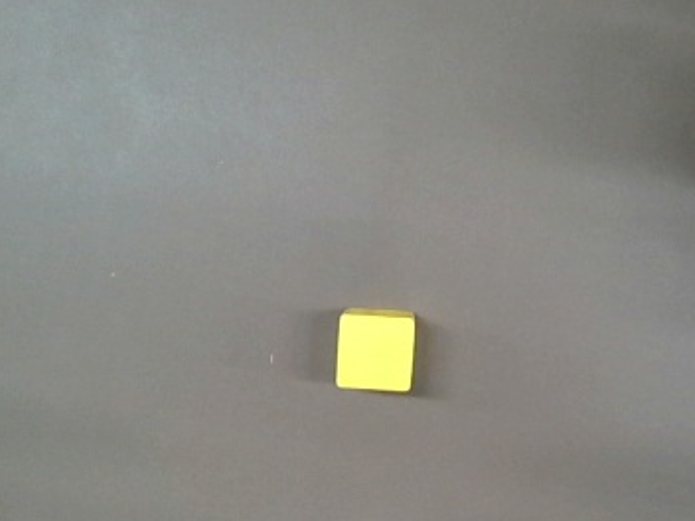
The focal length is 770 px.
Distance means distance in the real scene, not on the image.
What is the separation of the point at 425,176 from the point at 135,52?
22.2 centimetres

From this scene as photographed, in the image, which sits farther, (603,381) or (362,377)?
(603,381)

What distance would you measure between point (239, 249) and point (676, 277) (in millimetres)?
310

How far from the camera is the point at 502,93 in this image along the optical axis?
0.537m

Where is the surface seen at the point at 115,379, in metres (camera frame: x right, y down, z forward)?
(-0.172, 0.089, 0.570)

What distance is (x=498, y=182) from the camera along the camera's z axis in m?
0.539

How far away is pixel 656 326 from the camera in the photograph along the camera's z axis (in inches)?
20.83

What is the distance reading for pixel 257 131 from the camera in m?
0.555

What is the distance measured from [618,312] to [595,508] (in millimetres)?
145

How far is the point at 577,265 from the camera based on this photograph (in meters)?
0.534

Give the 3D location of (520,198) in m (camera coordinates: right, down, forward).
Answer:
(0.121, -0.043, 0.537)

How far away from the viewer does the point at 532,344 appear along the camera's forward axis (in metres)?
0.538

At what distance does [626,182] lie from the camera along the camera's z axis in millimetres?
530

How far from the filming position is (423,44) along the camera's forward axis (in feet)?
1.778

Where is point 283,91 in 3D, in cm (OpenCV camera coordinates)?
(-4.4, -11.6, 55.2)

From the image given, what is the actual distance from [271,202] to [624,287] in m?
0.257

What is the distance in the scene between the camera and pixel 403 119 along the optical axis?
0.545 m

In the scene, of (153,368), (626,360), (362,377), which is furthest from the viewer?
(153,368)

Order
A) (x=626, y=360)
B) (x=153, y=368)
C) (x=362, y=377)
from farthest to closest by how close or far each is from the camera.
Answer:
(x=153, y=368)
(x=626, y=360)
(x=362, y=377)

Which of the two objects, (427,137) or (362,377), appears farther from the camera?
(427,137)

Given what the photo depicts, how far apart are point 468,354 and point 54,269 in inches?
12.16

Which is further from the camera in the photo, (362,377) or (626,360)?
(626,360)

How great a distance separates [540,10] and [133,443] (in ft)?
1.393
